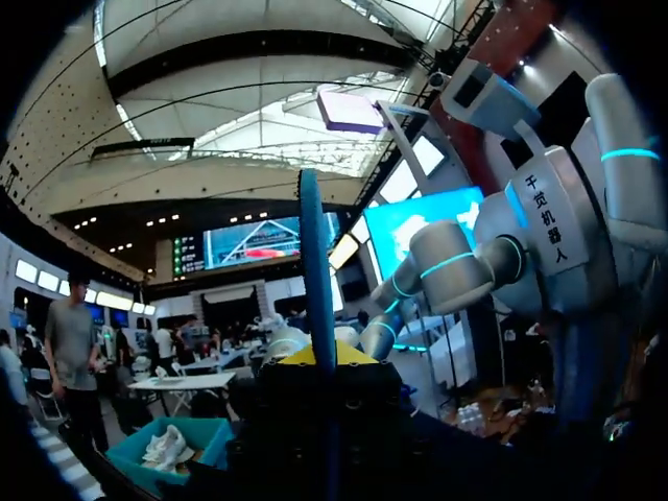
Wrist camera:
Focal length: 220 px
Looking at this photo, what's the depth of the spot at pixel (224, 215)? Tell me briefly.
Roughly 6.06 metres.
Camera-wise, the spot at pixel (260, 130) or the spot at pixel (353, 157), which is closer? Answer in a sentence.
The spot at pixel (260, 130) is closest.
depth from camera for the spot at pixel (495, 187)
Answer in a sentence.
I'd say 1.78 metres.
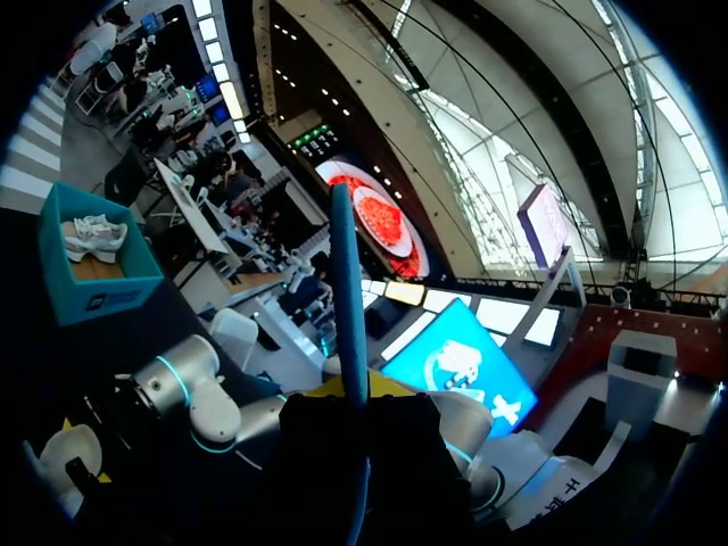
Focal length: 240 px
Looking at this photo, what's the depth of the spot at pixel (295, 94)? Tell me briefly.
Roughly 5.79 metres.
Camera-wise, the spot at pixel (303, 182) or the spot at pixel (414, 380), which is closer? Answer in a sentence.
The spot at pixel (414, 380) is closest.
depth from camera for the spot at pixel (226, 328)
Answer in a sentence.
I'd say 1.16 metres.
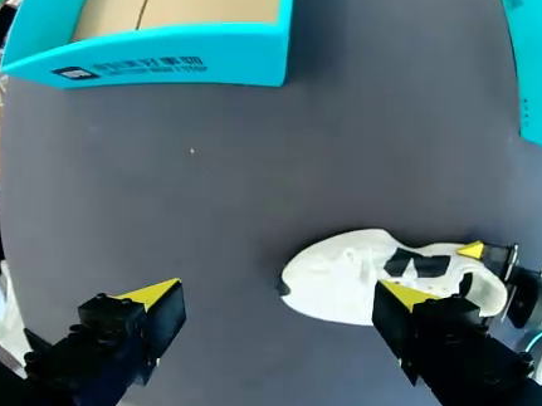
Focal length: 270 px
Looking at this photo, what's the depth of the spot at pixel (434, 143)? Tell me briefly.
Roughly 0.30 metres.
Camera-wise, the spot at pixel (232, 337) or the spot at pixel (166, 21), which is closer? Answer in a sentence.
The spot at pixel (166, 21) is closest.
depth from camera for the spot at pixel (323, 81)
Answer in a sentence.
I'd say 0.30 metres.
